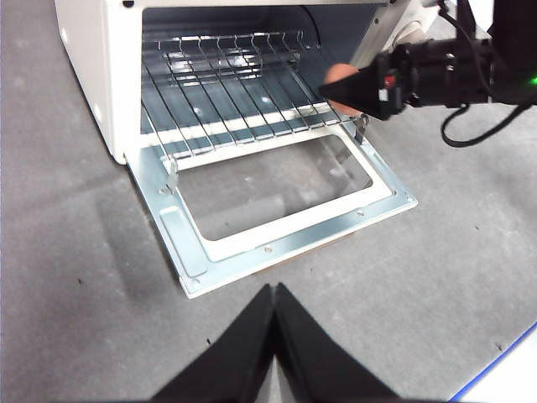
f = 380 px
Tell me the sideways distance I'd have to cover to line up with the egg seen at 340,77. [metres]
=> Maybe 0.068 metres to the right.
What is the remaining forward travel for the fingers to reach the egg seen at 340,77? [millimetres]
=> Around 322 millimetres to go.
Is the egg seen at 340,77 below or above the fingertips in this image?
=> In the image, the egg seen at 340,77 is above the fingertips.
